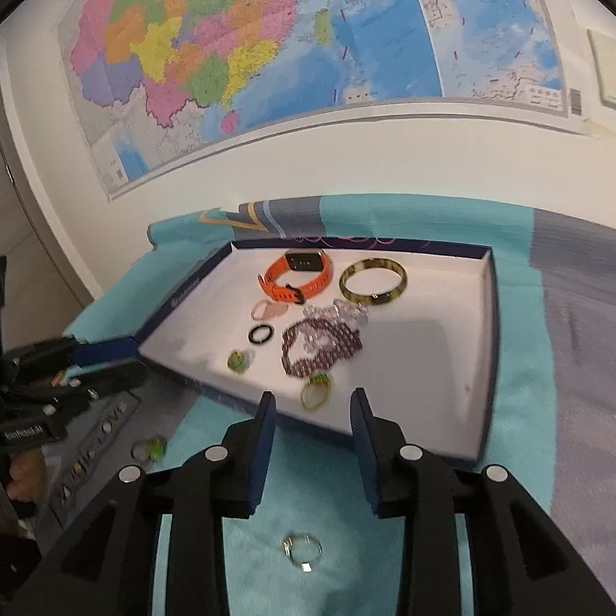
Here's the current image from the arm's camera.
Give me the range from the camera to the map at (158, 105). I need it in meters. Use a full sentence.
The range from the camera to the map at (158, 105) is 0.331 m.
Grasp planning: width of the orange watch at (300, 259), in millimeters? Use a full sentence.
The real width of the orange watch at (300, 259) is roughly 68 mm.
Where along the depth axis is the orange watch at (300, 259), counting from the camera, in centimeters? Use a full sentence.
The distance between the lens and the orange watch at (300, 259) is 29.2 cm.
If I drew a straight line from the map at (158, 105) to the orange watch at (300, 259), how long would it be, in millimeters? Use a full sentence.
The distance from the map at (158, 105) to the orange watch at (300, 259) is 394 mm.
